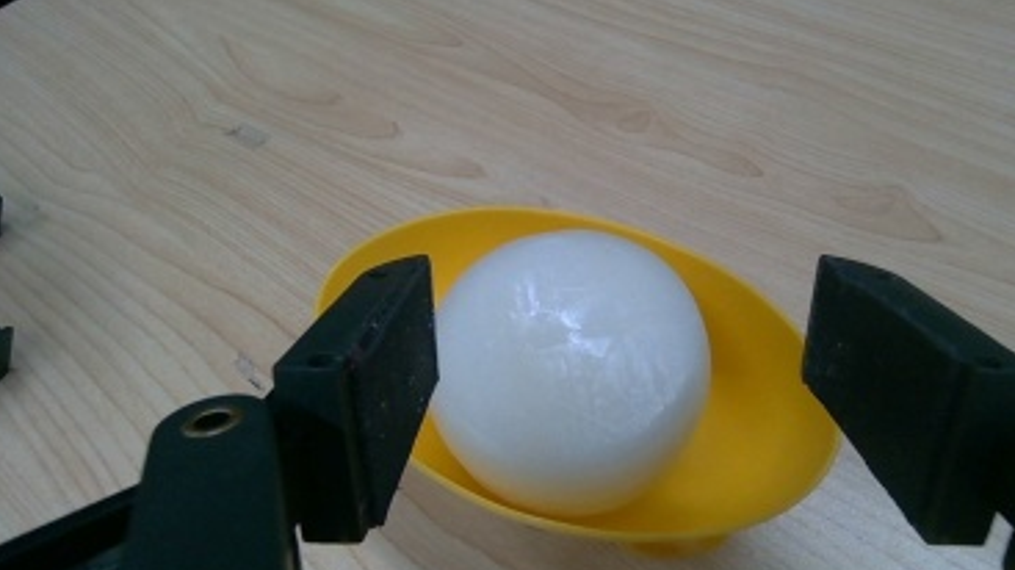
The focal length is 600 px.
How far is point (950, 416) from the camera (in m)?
0.071
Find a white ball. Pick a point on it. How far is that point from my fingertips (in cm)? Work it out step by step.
Where the fingertips would meet: at (619, 311), depth ≈ 11.2 cm
White ball: at (573, 352), depth ≈ 12.7 cm
Ahead = object depth − fingertip depth = 12.7 − 11.2 = 1.5 cm
Right of the fingertips ≈ -0.8 cm
Down from the fingertips ≈ 1.0 cm
Straight-line distance = √(ahead² + right² + down²) = √(1.5² + (-0.8)² + 1.0²) = 2.0 cm
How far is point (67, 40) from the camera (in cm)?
33.6
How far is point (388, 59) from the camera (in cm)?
30.1
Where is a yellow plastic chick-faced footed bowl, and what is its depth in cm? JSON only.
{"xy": [750, 466], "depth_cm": 13.7}
